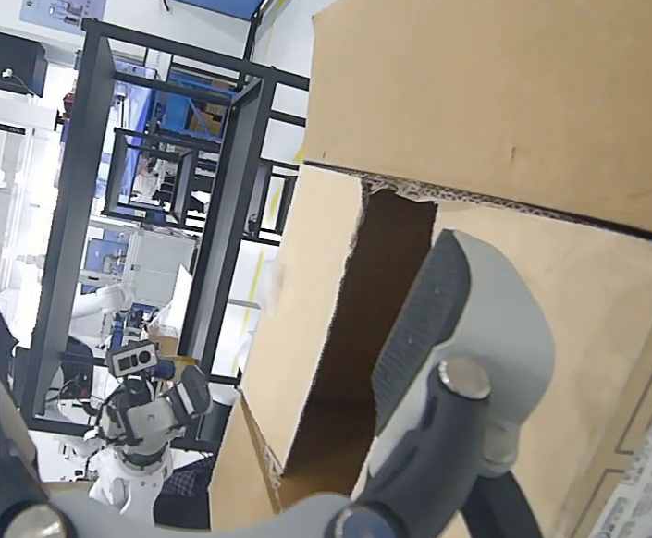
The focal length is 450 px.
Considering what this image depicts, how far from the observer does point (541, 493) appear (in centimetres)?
15.0

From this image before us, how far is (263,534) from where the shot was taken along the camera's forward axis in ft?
0.209

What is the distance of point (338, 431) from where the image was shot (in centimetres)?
41.3

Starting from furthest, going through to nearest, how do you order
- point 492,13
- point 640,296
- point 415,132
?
point 415,132
point 492,13
point 640,296

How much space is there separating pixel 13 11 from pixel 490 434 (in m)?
4.133

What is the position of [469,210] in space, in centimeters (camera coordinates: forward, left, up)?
(20.0, -5.7, 2.3)

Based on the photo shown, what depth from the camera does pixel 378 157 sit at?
0.265 metres

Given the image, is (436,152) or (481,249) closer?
(481,249)

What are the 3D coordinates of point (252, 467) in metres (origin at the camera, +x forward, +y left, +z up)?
(0.372, 0.061, -0.161)

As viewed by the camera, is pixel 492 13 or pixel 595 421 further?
pixel 492 13

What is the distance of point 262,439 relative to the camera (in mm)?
384

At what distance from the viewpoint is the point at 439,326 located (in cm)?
8.9

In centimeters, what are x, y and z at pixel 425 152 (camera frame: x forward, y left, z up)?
(22.2, -4.6, 5.3)

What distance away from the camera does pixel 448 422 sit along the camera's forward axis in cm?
7.7

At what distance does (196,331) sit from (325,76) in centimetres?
80.6

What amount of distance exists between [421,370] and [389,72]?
0.676 ft

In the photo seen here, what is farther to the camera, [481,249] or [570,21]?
[570,21]

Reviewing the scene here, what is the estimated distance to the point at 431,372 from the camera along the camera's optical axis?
8.2 cm

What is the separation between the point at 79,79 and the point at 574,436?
0.821 m

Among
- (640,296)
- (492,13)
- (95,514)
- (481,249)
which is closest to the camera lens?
(95,514)

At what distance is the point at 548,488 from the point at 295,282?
235 mm

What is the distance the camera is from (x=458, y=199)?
0.209 metres

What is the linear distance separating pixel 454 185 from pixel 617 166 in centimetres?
7.1
